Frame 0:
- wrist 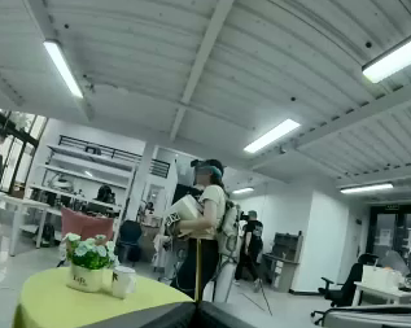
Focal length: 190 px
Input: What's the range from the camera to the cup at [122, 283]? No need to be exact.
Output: about 2 ft
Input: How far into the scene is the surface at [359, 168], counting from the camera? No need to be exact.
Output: about 13 ft
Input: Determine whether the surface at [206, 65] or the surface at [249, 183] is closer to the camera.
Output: the surface at [206, 65]
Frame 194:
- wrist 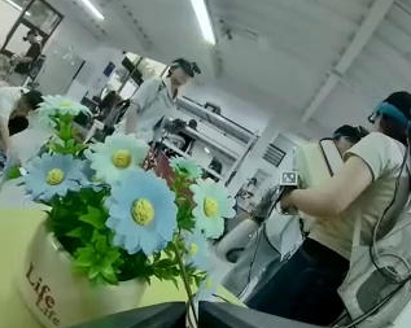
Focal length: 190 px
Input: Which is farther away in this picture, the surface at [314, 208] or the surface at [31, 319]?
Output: the surface at [314, 208]
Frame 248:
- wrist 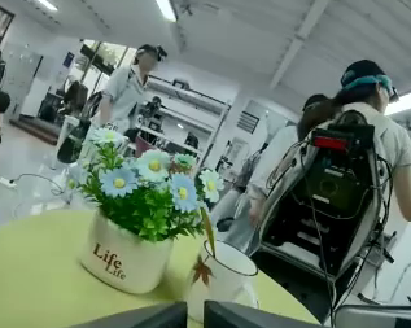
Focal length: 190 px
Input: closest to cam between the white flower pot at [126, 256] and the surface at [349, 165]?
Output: the white flower pot at [126, 256]
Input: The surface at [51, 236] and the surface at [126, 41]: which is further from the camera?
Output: the surface at [126, 41]
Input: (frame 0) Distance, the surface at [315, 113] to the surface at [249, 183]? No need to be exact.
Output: about 9 ft
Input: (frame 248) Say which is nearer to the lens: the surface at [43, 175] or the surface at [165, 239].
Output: the surface at [165, 239]
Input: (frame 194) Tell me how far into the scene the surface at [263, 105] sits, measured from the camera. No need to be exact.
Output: about 14 ft
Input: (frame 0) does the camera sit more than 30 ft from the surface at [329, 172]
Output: no
